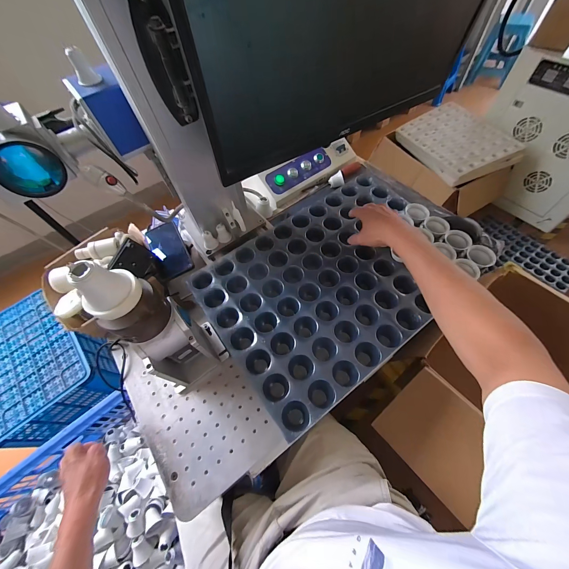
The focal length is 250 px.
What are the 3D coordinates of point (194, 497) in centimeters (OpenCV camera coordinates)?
(-14.8, 34.8, 41.4)

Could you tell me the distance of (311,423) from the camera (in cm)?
39.7

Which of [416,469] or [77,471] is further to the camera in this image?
[416,469]

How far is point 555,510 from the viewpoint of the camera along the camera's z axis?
7.13 inches

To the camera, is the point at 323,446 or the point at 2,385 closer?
the point at 323,446

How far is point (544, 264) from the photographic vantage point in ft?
4.725

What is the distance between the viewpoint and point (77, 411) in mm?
1145

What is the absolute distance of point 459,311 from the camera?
1.144 ft

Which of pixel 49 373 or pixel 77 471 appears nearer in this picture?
pixel 77 471

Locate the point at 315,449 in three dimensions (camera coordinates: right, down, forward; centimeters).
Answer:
(6.2, 33.4, 51.4)

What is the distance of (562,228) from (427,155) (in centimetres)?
108.5

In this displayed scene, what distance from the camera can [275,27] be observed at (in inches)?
12.79

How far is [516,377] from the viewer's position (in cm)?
28.6

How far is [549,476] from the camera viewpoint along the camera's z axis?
0.639 feet

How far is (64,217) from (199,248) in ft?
4.346

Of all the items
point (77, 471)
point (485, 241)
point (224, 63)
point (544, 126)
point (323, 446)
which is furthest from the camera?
point (544, 126)

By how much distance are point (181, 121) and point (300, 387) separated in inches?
18.72

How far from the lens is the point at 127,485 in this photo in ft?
2.645

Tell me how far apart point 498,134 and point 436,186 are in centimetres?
43.6

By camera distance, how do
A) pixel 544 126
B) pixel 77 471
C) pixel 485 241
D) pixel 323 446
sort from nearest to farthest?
pixel 77 471, pixel 323 446, pixel 485 241, pixel 544 126

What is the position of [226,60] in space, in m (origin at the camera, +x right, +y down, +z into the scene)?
(-0.068, -0.262, 0.297)

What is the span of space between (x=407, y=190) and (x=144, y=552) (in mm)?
1273

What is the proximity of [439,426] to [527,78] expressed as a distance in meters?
1.762
